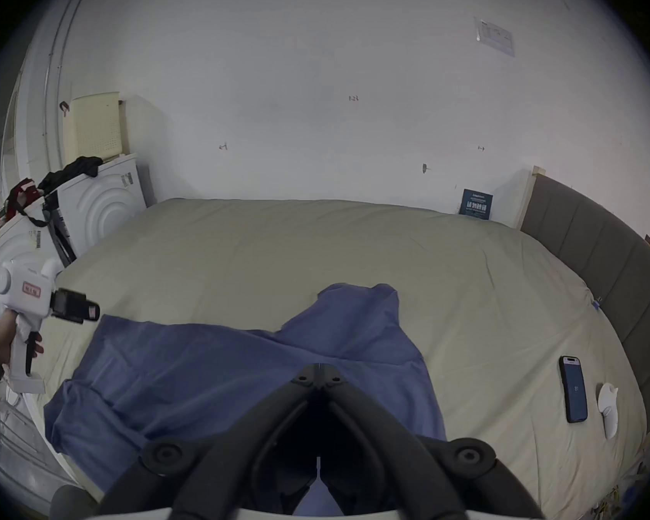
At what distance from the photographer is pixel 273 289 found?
43.5 centimetres

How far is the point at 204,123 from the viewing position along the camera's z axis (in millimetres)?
889

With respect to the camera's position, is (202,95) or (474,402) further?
(202,95)

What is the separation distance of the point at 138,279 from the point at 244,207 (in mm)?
528

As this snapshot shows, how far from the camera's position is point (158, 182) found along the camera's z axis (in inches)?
42.96

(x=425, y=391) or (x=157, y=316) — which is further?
(x=157, y=316)

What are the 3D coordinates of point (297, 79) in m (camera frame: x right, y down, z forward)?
(-0.118, -0.796, 0.751)

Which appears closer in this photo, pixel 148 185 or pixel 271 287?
pixel 271 287

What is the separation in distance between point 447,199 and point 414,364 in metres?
0.919

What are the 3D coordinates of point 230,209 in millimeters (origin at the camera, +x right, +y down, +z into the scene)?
(-398, -215, 854)

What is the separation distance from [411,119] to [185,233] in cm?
100.6

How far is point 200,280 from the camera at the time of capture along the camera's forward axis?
450mm

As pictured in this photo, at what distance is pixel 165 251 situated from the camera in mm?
561

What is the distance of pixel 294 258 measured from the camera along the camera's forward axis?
1.747ft

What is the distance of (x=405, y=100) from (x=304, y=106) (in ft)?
1.438

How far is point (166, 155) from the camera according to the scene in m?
0.994

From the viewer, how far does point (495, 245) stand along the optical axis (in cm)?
62.8
